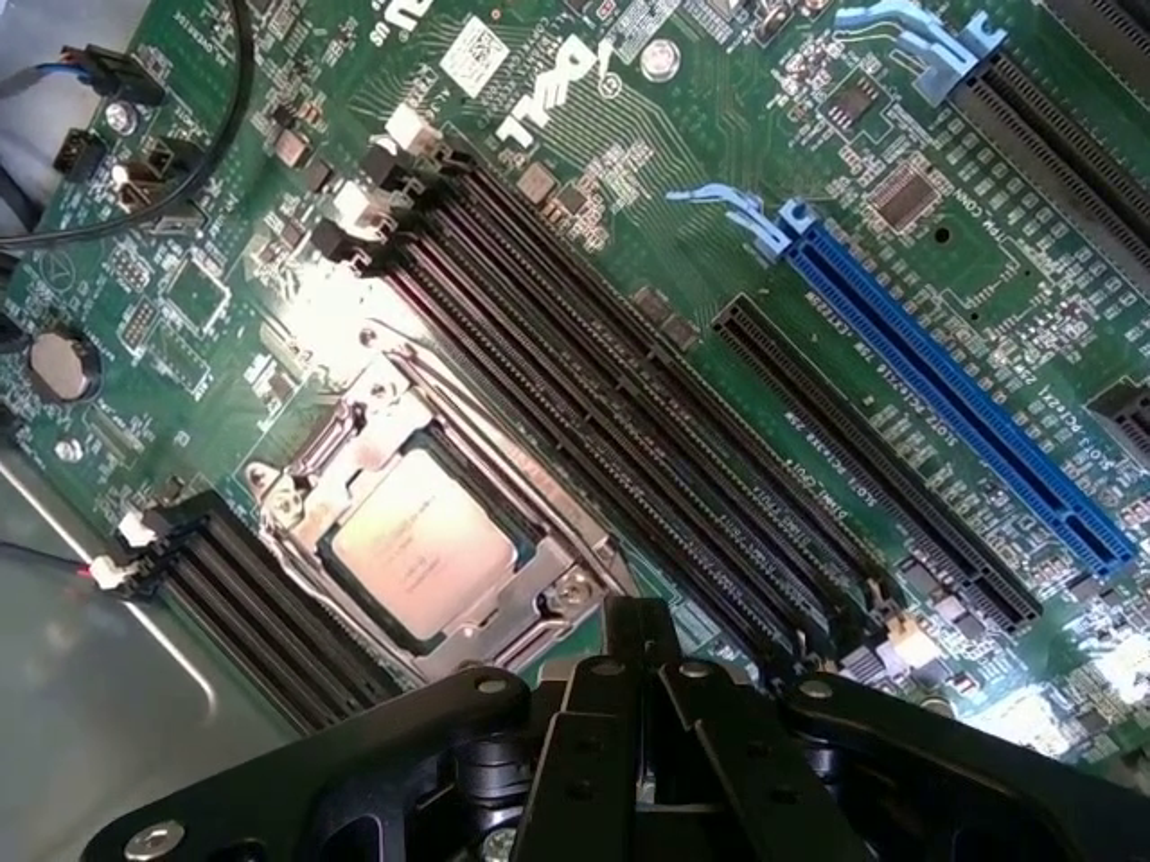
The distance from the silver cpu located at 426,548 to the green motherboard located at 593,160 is 10 cm.
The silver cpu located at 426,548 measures 4 cm across.
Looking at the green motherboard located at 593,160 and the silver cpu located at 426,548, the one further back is the silver cpu.
